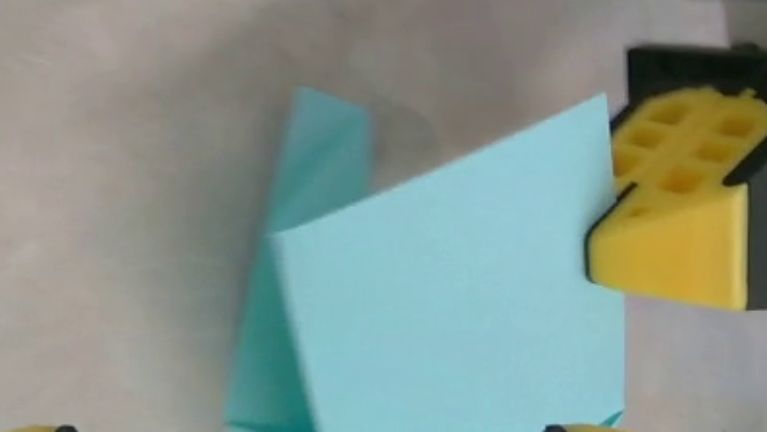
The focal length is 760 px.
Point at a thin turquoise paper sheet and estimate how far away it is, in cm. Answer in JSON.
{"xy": [426, 324], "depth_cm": 17.2}
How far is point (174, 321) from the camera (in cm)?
18.6
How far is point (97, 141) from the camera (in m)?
0.18
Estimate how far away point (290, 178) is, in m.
0.22
